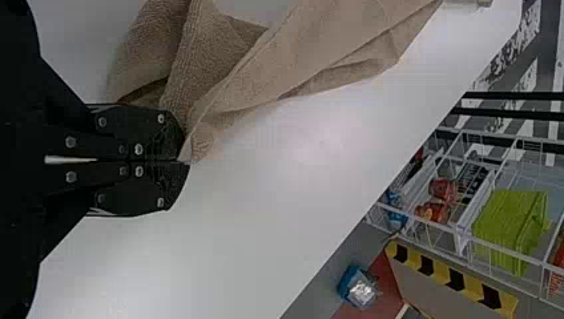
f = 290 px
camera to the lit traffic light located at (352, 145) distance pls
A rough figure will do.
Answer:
I don't see a lit traffic light.
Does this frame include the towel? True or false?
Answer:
true
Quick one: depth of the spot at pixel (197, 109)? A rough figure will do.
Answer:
25cm
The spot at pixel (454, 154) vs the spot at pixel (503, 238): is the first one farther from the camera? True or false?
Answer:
true
